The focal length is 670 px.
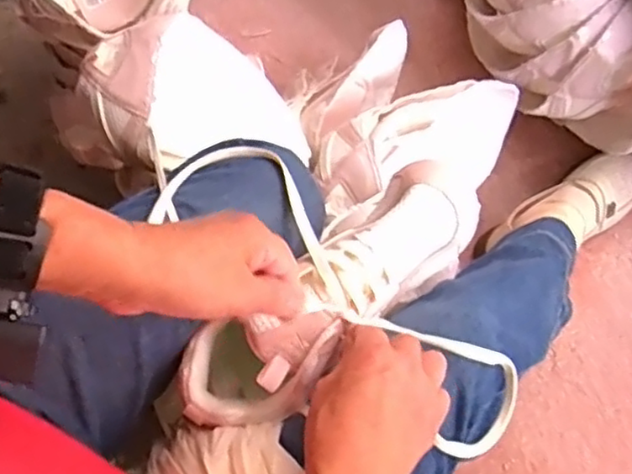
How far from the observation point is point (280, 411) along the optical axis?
0.464 metres

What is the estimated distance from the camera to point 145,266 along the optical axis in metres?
0.317

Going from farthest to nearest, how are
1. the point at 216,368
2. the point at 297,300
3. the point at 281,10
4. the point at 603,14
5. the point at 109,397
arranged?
the point at 281,10 → the point at 603,14 → the point at 216,368 → the point at 109,397 → the point at 297,300

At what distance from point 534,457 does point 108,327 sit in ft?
1.936

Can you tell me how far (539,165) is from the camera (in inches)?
34.92

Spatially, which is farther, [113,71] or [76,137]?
[76,137]

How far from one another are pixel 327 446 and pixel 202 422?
0.132 metres

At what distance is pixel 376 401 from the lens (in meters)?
0.366

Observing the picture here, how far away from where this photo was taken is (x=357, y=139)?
69.3cm

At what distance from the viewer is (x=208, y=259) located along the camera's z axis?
0.337 m

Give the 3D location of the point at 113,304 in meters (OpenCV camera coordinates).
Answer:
(-0.102, 0.034, 0.336)

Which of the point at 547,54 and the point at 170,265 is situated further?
the point at 547,54

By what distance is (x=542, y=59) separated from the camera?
2.452ft

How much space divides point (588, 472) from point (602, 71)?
480 mm

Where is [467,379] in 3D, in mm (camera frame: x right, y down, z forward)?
(102, 95, 447)

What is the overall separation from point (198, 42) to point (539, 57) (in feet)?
1.246

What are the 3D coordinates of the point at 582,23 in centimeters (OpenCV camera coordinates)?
(28.6, -22.9, 71.5)

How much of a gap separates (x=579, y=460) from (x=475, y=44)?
52.5 centimetres

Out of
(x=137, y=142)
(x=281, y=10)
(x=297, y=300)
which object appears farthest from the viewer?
(x=281, y=10)

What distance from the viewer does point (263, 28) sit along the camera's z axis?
3.033ft

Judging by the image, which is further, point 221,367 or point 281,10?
point 281,10

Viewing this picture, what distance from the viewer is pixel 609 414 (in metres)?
0.829

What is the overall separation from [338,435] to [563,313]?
1.448 feet
